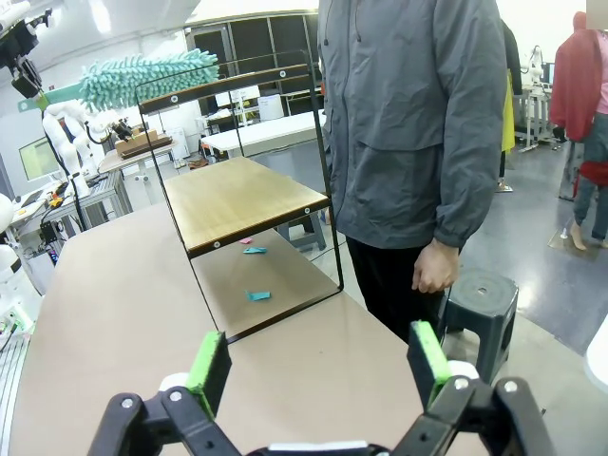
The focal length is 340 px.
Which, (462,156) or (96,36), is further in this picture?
(96,36)

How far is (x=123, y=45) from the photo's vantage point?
461.4 centimetres

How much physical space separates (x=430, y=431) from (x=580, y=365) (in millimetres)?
1456

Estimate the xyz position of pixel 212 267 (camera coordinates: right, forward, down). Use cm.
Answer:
(-18.6, 67.4, 6.2)

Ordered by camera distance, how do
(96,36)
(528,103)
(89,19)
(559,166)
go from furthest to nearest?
(96,36) > (89,19) > (528,103) > (559,166)

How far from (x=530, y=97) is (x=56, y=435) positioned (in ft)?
14.350

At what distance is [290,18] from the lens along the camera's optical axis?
5.942m

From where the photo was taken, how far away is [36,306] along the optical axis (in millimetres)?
797

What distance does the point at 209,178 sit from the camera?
26.15 inches

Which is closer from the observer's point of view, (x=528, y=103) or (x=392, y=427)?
(x=392, y=427)

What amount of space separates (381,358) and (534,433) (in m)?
0.354

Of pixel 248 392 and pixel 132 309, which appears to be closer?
pixel 248 392

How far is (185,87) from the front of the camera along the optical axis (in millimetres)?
640

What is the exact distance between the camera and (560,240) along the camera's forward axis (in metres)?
1.686

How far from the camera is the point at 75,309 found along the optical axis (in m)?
0.604

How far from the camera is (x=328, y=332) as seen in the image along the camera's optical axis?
46.4 cm

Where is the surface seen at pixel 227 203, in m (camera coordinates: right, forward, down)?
(-0.118, 0.516, -0.051)

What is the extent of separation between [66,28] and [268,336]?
503.4 centimetres

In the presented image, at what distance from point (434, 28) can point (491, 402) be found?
537 millimetres

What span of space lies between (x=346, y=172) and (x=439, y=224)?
25.2 cm

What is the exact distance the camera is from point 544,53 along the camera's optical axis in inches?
123.67

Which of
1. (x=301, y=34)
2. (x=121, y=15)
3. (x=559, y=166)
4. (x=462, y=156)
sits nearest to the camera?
(x=462, y=156)

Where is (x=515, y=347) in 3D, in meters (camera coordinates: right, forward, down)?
(0.864, 1.162, 0.452)
